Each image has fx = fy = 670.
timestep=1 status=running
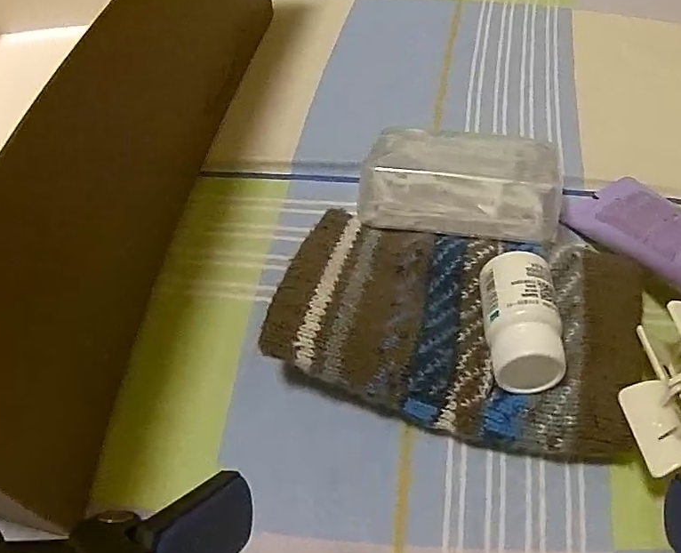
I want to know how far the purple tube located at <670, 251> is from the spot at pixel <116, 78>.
In the real scene, the purple tube located at <670, 251> and the spot at pixel <116, 78> are separated by 0.225 m, point to point.

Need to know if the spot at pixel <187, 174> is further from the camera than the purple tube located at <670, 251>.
Yep

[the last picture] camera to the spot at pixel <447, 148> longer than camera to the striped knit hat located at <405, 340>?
Yep

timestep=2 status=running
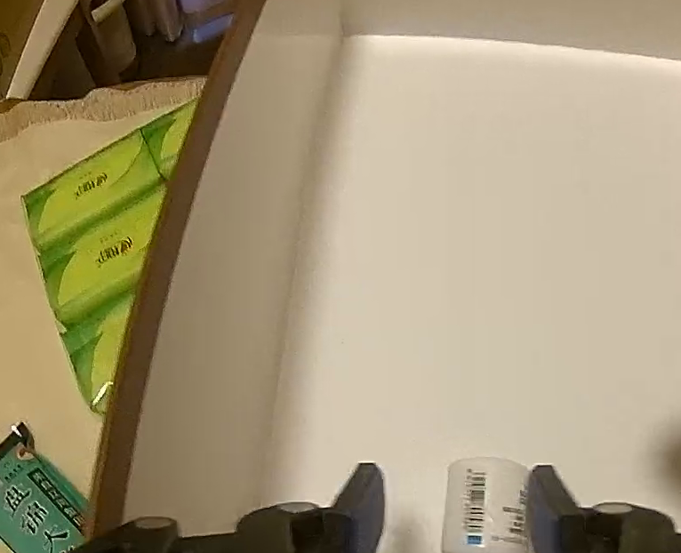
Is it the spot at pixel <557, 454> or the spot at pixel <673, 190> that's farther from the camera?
Comparing how far the spot at pixel <557, 454> and the spot at pixel <673, 190> are from the camera, the farther is the spot at pixel <673, 190>.

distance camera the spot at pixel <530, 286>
The spot at pixel <530, 286> appears at a camera distance of 0.260 m.

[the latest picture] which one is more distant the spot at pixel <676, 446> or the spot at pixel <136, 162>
Of the spot at pixel <676, 446> and the spot at pixel <136, 162>, the more remote from the camera is the spot at pixel <136, 162>.

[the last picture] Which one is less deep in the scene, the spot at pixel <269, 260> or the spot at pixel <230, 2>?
Weighing the spot at pixel <269, 260> against the spot at pixel <230, 2> for camera distance, the nearer is the spot at pixel <269, 260>.

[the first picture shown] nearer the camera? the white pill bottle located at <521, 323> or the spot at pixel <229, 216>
Depth-wise, of the white pill bottle located at <521, 323> and the spot at pixel <229, 216>, the nearer is the white pill bottle located at <521, 323>.

